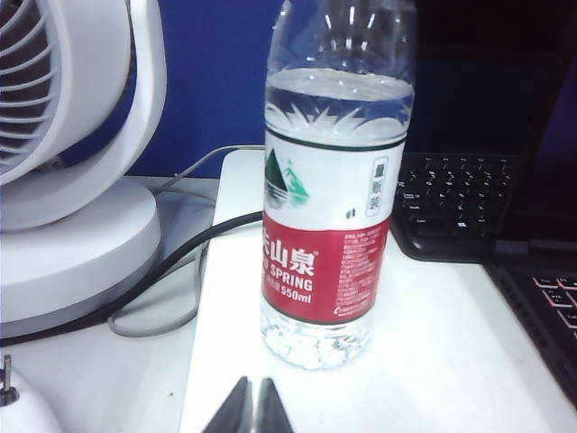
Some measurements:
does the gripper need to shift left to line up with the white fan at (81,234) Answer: yes
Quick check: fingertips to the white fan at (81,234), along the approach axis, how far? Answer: 21.2 centimeters
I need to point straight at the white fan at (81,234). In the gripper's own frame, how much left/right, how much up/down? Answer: left 16.3 centimeters, then down 9.0 centimeters
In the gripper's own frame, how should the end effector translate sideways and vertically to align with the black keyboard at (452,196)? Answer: right 14.7 centimeters, then down 8.2 centimeters
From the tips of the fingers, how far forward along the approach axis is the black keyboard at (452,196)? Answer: 26.8 centimeters
